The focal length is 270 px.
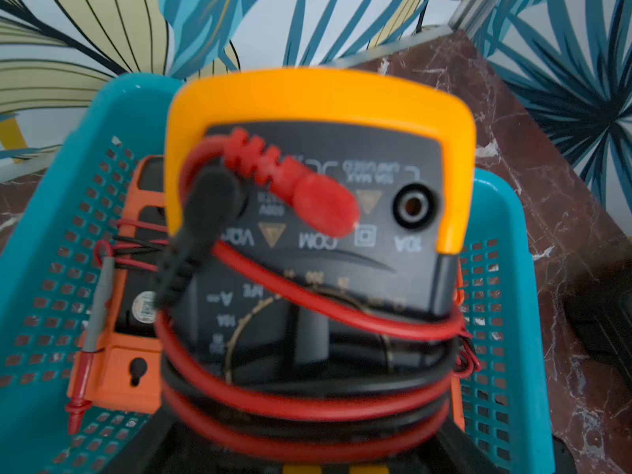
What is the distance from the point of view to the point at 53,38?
0.683 feet

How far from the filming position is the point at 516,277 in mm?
222

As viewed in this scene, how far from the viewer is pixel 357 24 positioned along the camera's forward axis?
1.270ft

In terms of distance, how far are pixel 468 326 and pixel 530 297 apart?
5.2cm

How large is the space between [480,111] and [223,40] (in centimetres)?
38.2

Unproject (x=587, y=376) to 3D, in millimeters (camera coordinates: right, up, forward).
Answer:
(314, -152, 335)

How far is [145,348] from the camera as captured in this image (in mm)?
170

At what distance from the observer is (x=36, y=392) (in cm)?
15.8

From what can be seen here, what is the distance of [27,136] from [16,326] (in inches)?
8.81

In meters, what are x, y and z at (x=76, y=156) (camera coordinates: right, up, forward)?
(-0.163, 0.051, 0.167)

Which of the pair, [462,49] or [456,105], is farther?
[462,49]

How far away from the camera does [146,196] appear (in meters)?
0.182

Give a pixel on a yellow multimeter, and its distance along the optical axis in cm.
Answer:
(320, 106), 5.7 cm

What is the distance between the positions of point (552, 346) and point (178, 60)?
1.736 feet

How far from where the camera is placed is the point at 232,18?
0.281 meters

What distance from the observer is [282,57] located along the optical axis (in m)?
0.360

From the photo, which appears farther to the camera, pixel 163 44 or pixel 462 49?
pixel 462 49

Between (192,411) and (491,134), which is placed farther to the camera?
(491,134)
